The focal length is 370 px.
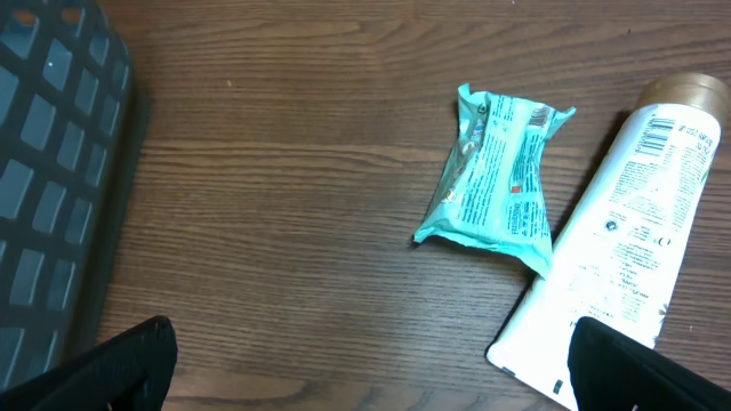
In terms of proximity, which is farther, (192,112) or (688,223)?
(192,112)

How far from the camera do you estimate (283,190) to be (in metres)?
0.265

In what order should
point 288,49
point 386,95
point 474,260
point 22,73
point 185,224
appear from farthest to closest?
point 288,49 → point 386,95 → point 185,224 → point 474,260 → point 22,73

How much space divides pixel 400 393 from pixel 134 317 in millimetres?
177

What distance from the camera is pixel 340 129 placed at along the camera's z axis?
280 mm

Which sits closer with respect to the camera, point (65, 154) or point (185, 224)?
point (65, 154)

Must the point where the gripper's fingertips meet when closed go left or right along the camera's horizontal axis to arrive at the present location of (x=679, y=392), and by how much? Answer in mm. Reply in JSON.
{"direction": "right", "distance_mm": 51}

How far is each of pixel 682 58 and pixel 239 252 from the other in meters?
0.361

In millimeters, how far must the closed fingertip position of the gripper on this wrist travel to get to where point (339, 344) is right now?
141

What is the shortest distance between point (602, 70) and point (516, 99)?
9.5cm

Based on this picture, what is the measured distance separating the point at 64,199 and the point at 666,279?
0.327m

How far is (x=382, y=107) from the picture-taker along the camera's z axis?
0.932 ft

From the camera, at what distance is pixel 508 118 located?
0.240 meters

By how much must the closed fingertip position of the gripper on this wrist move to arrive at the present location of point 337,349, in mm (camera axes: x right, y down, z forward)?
(-17, 53, 129)

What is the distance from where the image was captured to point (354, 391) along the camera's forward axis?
0.709 feet

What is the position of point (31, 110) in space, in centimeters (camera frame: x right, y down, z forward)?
(-16.2, -4.7, 17.7)

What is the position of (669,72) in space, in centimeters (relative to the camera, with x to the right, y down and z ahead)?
(23.0, -10.2, 27.9)

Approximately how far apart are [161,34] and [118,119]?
133 millimetres

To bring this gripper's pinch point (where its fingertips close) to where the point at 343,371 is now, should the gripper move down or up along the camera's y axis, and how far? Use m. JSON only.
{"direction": "down", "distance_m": 0.064}

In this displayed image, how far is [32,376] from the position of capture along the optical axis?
0.180 m

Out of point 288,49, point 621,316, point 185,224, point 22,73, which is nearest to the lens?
point 22,73

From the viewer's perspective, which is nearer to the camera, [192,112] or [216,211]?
[216,211]

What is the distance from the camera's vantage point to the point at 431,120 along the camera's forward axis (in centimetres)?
27.7

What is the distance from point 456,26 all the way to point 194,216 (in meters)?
0.256

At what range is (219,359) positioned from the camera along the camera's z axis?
0.227 m

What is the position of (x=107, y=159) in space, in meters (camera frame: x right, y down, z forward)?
(-0.162, -0.030, 0.230)

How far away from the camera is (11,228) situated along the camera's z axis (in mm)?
168
